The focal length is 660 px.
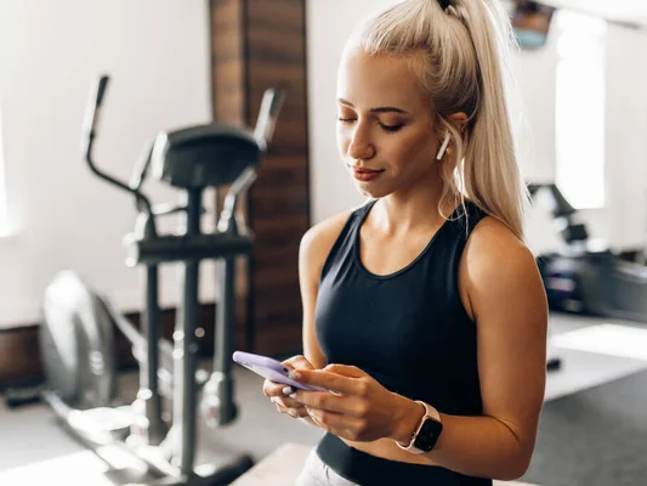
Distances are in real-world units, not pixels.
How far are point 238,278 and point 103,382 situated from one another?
1487 millimetres

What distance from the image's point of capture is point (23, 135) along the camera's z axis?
11.8 feet

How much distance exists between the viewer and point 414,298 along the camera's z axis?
0.95m

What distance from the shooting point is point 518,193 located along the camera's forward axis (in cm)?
100

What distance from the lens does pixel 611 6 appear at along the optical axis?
6544 mm

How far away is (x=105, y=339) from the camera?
9.08 feet

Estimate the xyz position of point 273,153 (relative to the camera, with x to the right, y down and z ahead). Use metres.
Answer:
(-0.32, -0.57, 4.20)

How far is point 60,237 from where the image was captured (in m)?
3.74

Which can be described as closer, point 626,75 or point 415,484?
point 415,484

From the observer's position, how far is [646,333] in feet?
16.0

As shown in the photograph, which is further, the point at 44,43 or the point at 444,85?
the point at 44,43

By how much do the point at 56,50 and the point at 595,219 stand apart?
5.58 meters

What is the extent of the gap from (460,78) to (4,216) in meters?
3.33

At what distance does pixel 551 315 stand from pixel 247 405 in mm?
3271

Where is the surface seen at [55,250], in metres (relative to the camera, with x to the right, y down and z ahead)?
(-1.53, 0.04, 3.73)

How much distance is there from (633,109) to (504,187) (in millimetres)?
7301

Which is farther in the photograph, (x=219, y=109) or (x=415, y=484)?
(x=219, y=109)

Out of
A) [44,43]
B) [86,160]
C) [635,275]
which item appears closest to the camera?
[86,160]

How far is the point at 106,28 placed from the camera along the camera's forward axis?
3.82 meters

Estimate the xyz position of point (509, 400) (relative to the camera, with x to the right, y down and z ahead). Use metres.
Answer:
(0.26, 0.22, 0.91)

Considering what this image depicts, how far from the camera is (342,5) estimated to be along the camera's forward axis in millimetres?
4648

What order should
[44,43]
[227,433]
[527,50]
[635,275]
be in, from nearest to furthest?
[227,433], [44,43], [635,275], [527,50]

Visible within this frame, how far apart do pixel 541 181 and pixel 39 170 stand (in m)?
4.25
